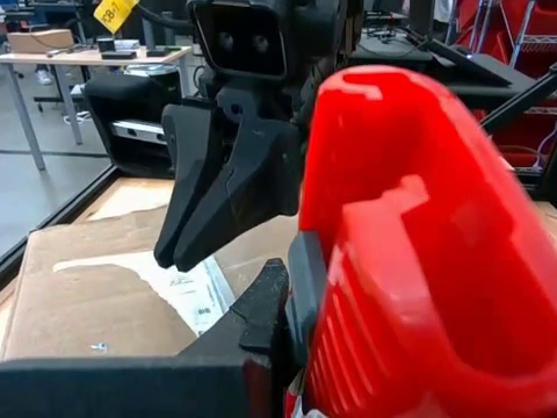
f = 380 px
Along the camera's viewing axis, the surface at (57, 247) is 0.266m out.
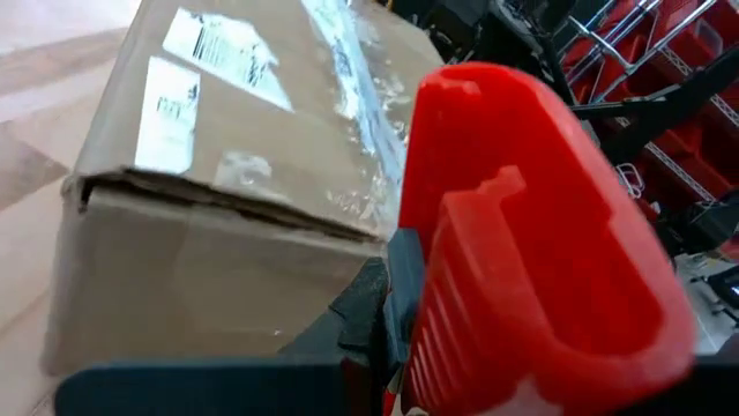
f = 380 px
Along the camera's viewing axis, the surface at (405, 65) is 0.307m out.
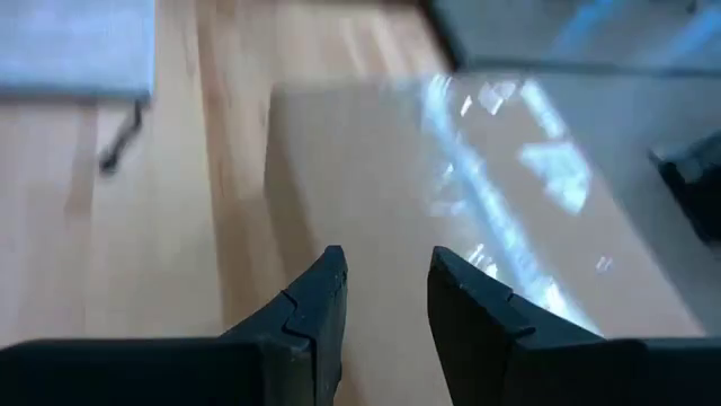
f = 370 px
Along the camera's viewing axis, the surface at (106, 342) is 0.036m out.
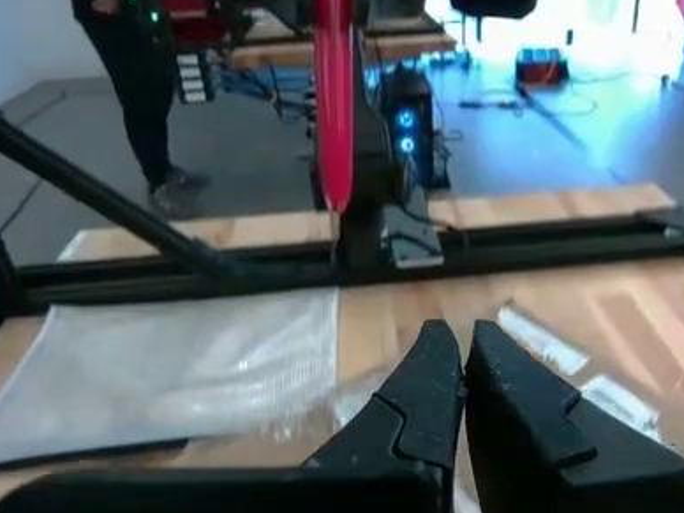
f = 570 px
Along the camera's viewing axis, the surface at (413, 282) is 0.583m out.
